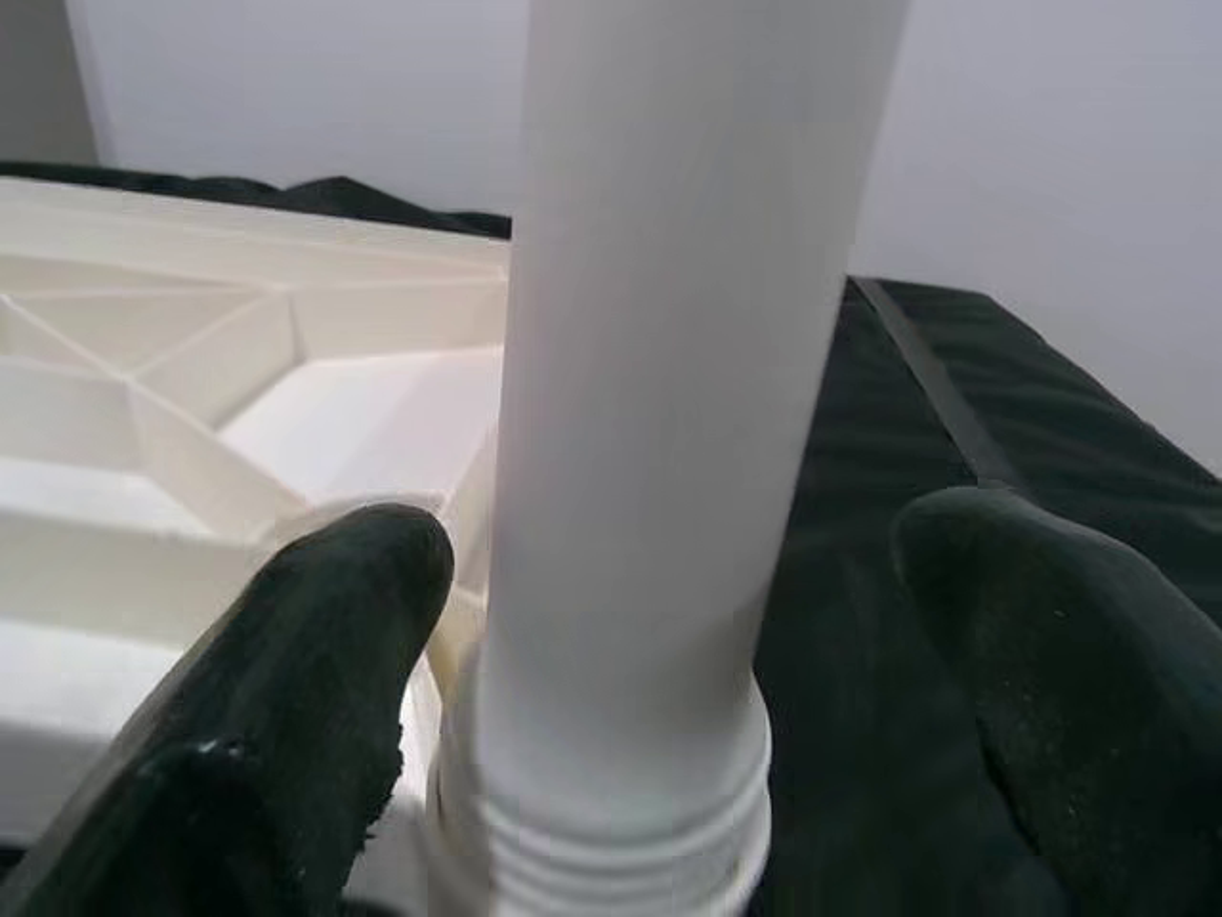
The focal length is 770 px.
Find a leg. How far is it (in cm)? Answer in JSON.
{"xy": [659, 384], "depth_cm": 7.4}
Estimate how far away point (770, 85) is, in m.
0.07
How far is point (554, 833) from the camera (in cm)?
8.9
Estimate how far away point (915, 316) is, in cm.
49.9
